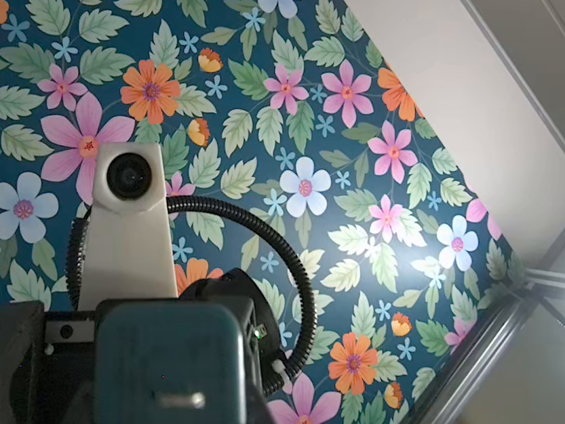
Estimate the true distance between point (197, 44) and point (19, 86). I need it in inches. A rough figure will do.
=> 10
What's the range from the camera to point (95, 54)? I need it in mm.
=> 584
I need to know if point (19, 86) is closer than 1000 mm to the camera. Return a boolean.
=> true
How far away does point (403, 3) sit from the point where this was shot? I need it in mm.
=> 897
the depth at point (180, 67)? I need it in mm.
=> 648
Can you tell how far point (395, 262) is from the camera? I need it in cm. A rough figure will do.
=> 85
